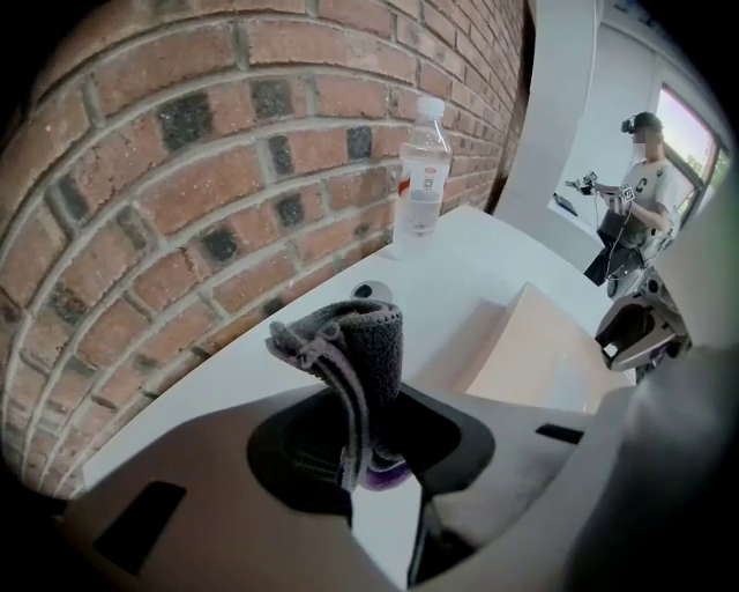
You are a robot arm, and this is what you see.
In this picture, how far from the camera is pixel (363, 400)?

0.073 m

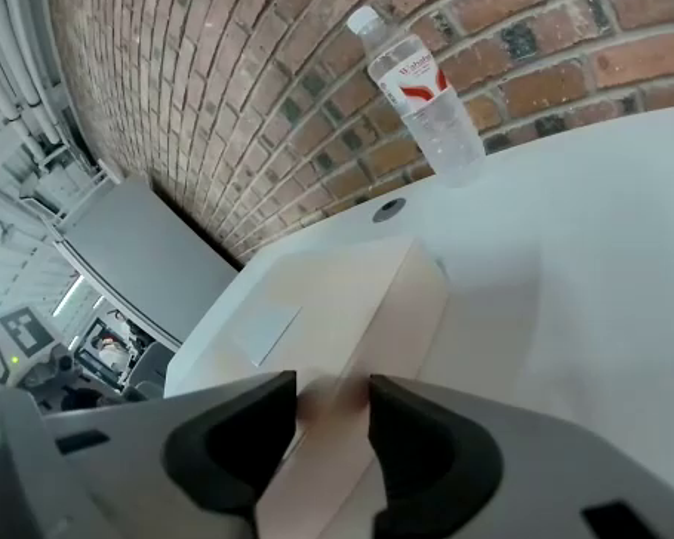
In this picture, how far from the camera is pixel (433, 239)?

0.225 m

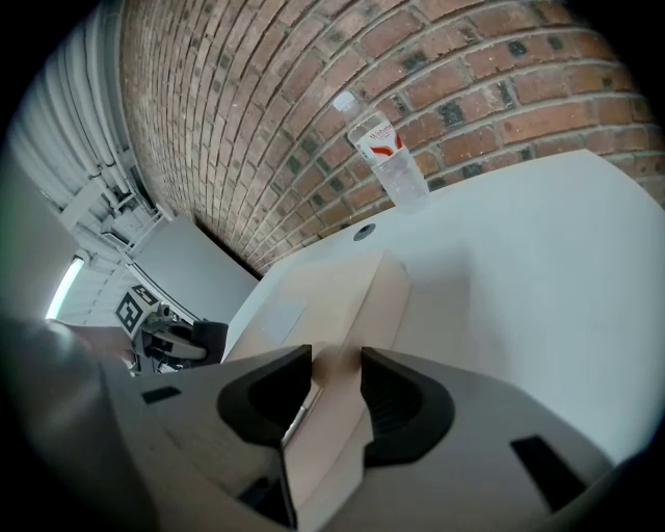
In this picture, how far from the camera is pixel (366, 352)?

0.094 m

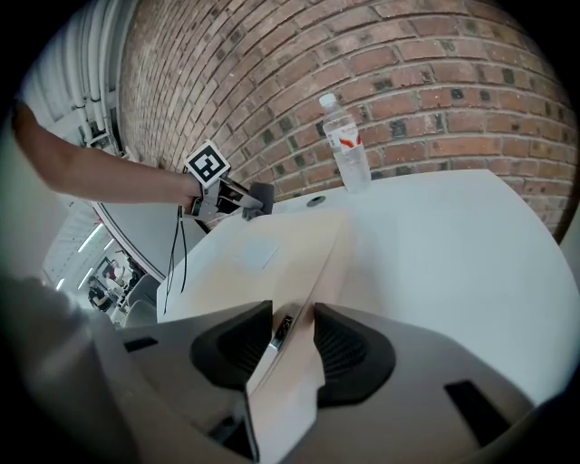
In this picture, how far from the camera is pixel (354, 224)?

0.240 m

